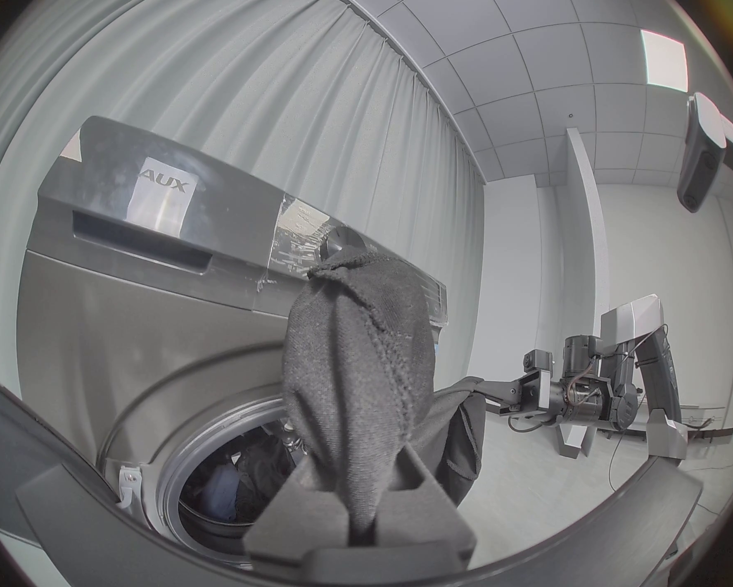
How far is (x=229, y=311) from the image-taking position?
6.27 inches

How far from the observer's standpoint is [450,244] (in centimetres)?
176.4

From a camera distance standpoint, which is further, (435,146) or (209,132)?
(435,146)

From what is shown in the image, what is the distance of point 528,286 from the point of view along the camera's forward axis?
2.126 meters

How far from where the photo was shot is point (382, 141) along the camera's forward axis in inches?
43.08

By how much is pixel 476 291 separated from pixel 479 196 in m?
1.302

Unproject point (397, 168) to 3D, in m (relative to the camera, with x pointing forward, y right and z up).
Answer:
(1.201, 0.198, 0.768)

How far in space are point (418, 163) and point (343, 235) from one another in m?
1.497

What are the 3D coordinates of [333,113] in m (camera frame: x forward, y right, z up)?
(0.842, -0.148, 0.868)

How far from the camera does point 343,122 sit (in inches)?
34.87

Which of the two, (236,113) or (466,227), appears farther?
(466,227)

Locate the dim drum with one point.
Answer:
(232, 483)

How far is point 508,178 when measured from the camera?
2.498m

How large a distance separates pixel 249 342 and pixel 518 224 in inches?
122.37

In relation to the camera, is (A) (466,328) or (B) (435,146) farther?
(A) (466,328)

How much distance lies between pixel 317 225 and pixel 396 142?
1333 millimetres

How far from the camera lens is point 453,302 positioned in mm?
1828

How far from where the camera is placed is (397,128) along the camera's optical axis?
1.200 metres
